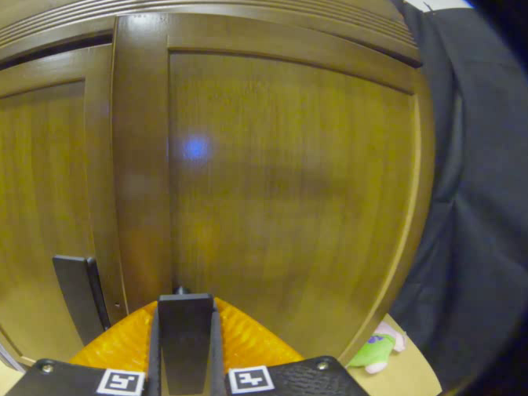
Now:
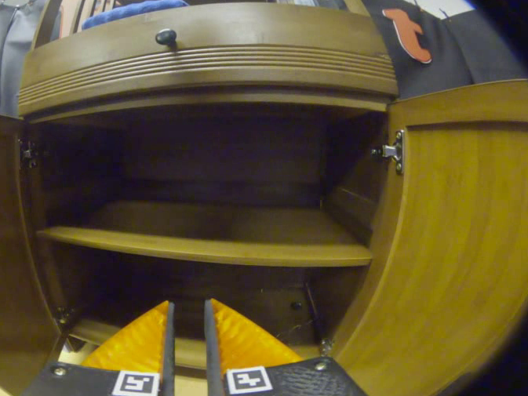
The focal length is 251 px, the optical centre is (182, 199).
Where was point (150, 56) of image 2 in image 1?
out of view
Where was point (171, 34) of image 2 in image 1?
out of view
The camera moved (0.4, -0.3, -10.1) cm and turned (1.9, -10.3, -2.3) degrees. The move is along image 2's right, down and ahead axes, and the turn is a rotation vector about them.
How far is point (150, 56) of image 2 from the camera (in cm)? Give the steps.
In image 1: out of view, so can't triangulate
Estimated depth: about 26.4 cm
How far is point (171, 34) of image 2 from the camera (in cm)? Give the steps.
In image 1: out of view, so can't triangulate
Estimated depth: about 23.5 cm
